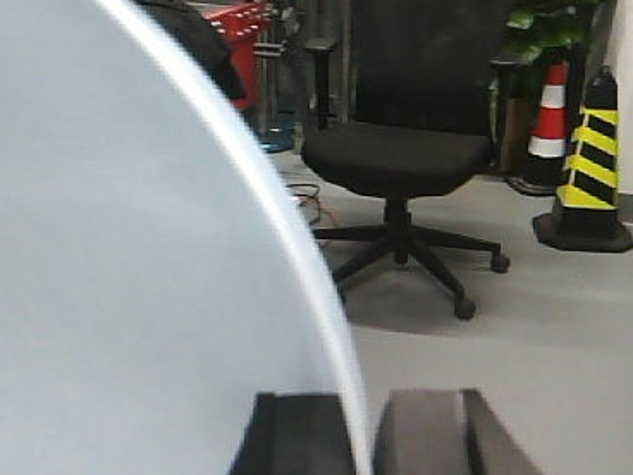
Taking the white plate @ column 36, row 296 as the reference, how far behind it is the point at column 602, row 179 in depth?
Approximately 2.68 m.
Taking the point at column 556, row 360 as the reference, how far behind it is the point at column 578, row 104 in depth?
Approximately 1.33 m.
Taking the point at column 614, row 381 as the reference, how far behind it is the point at column 575, row 71 in depth?
Approximately 1.34 m.
Taking the point at column 577, row 401 as the reference, how far behind it is the point at column 566, row 147 in depth?
Approximately 1.42 m.
Using depth, how far is the white plate @ column 36, row 296 from the point at column 602, row 179?
2.87 m
